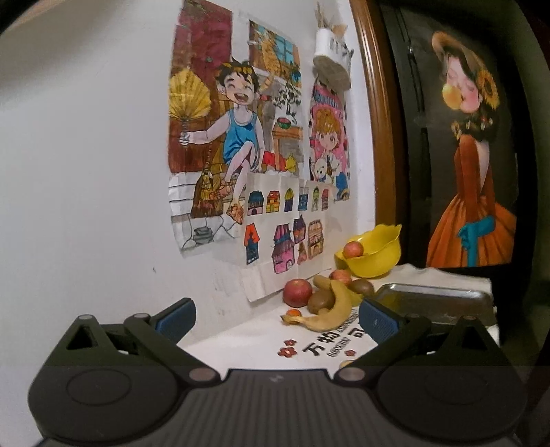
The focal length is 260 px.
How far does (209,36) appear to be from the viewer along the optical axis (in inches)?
14.30

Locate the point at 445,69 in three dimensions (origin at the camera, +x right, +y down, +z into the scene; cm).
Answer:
(82.0, -82.0, 82.6)

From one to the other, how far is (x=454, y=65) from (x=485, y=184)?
0.621 m

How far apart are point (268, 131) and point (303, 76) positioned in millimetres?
246

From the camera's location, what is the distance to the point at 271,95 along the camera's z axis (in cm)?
50.9

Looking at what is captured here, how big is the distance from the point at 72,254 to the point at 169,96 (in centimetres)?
27.9

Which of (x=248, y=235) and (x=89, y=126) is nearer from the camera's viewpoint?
(x=89, y=126)

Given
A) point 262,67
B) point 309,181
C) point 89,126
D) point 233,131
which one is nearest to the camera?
point 89,126

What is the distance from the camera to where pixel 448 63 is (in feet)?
2.663

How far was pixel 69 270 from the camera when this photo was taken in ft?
0.834

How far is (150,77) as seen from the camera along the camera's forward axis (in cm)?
30.2

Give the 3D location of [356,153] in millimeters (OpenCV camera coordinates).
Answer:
(294, -316, 873)

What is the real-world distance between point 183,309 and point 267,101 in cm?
51.1

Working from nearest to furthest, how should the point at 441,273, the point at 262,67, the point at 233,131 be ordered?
the point at 233,131 < the point at 262,67 < the point at 441,273

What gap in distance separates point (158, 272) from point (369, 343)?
37.4cm

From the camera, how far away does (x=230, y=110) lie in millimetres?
428

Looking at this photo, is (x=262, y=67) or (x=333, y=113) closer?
(x=262, y=67)

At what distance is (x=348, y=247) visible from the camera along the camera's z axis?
766mm

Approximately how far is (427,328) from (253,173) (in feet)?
1.490

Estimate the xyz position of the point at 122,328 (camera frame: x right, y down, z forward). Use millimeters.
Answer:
(-63, 37, 85)

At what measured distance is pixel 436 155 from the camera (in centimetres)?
92.5

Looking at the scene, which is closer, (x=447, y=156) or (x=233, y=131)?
(x=233, y=131)

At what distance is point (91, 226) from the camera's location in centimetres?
27.5
